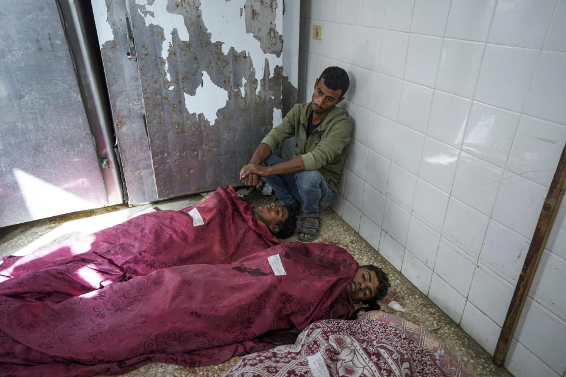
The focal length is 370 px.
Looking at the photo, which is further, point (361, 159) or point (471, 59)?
point (361, 159)

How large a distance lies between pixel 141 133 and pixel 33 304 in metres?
1.30

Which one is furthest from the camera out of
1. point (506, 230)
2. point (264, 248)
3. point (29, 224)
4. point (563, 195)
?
point (29, 224)

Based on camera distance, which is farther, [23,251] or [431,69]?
[23,251]

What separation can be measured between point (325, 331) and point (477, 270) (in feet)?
2.55

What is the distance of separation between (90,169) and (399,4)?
6.95ft

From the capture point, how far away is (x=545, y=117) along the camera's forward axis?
4.16ft

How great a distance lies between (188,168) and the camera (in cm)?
263

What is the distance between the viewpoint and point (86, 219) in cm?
259

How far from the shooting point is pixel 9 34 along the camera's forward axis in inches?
77.1

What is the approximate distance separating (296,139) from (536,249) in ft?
5.19

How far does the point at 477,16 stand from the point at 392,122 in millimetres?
649

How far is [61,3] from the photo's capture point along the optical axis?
2035 millimetres

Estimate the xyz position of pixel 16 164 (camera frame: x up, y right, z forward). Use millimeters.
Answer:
(145, -1621, 2244)

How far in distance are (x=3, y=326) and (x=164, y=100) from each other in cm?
149

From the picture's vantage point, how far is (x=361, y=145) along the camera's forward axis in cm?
228

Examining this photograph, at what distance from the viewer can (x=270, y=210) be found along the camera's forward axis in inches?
89.8

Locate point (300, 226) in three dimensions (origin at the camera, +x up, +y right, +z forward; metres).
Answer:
(-0.26, 0.12, 2.50)

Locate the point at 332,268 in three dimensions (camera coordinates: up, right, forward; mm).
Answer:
(-391, 244, 1806)

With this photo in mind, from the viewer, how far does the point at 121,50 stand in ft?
7.24

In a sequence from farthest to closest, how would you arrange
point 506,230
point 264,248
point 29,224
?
point 29,224, point 264,248, point 506,230

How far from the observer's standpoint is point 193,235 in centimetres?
202

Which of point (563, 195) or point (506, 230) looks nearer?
point (563, 195)
